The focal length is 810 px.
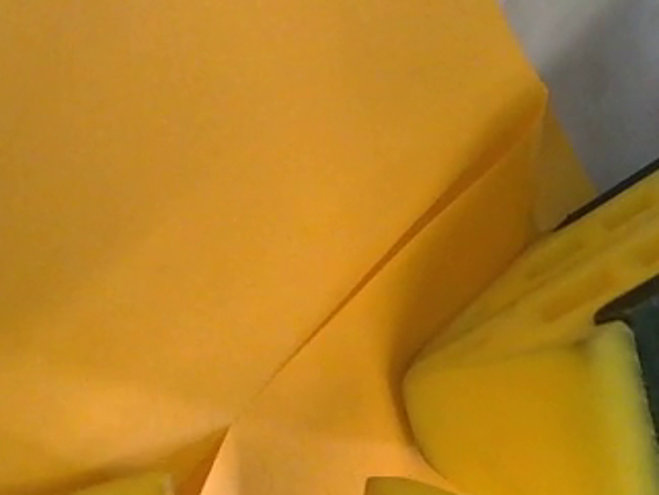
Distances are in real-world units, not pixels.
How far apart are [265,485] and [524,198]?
0.198 feet

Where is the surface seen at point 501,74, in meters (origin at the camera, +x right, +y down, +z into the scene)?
(0.027, -0.027, 0.127)

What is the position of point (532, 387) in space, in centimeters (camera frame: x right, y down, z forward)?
(2.3, 1.6, 9.4)

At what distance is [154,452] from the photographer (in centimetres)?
9.7

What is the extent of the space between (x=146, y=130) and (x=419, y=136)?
42mm

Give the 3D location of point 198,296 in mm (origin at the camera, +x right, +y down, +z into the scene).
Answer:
(-16, 6, 99)

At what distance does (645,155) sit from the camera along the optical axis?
0.489 ft

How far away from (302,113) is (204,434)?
4.3 cm

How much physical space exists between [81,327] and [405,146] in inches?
2.07

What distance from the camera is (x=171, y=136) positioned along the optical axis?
0.314 ft

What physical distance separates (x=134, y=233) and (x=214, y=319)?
15mm

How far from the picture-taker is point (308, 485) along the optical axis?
0.111 meters

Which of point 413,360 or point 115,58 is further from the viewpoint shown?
point 413,360

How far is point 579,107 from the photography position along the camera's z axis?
5.44 inches

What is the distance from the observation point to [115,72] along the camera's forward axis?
0.091 metres

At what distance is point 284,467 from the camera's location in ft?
0.355

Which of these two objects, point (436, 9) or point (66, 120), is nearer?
point (66, 120)

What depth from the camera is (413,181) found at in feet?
0.386

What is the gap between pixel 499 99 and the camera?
127mm

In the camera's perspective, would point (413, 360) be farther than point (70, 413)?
Yes
